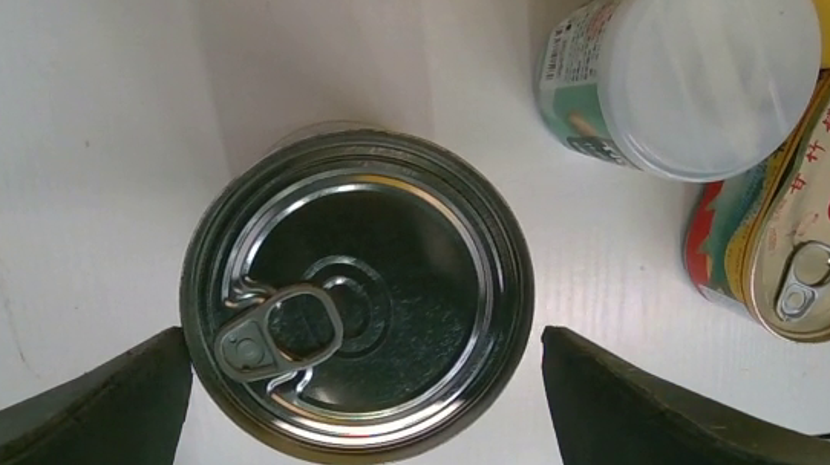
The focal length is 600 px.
remaining TCP advance to the small pale-lidded can @ [772, 242] (inches) ... 2.7
hand lateral shift for the small pale-lidded can @ [772, 242] (inches) ... right: 6.1
